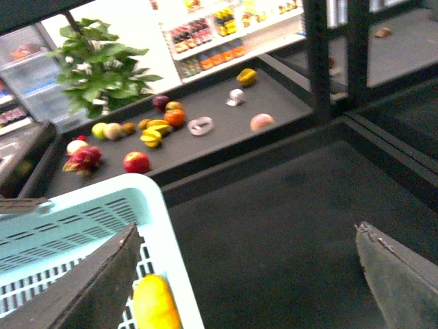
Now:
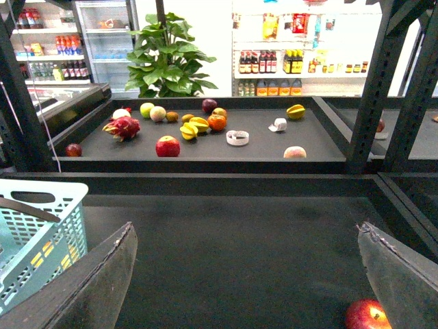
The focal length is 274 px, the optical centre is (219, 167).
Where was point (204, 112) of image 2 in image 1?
[158, 110]
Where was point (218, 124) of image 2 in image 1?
[177, 119]
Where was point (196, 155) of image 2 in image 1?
[167, 161]
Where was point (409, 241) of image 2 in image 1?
[396, 170]
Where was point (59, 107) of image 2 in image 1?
[10, 164]
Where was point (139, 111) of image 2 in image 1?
[93, 135]
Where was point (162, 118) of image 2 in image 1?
[119, 133]
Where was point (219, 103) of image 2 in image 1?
[170, 96]
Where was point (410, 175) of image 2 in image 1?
[375, 103]
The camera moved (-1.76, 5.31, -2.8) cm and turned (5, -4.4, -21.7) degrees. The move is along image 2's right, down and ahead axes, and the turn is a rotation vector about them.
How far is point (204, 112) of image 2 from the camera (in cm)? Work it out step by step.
Same point in image 1: (158, 110)
Lens distortion: small
Corrected for the turn = (158, 110) rotated by (-5, 4.4, 21.7) degrees = (200, 120)
Shift in y = 120 - 112 = 8 px, too small to triangulate
Depth ~ 145.6 cm
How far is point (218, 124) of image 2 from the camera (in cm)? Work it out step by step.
Same point in image 1: (177, 119)
Lens distortion: small
Corrected for the turn = (177, 119) rotated by (-5, 4.4, 21.7) degrees = (214, 135)
Shift in y = 135 - 124 = 11 px
Pixels from centre = 135 - 167 = -32 px
Depth = (focal length * move down - pixels from centre * move ahead) / shift = (274 * 5.31 - (-32) * (-2.8)) / 11 = (1454.94 - 89.6) / 11 = 1365.34 / 11 = 124.1 cm
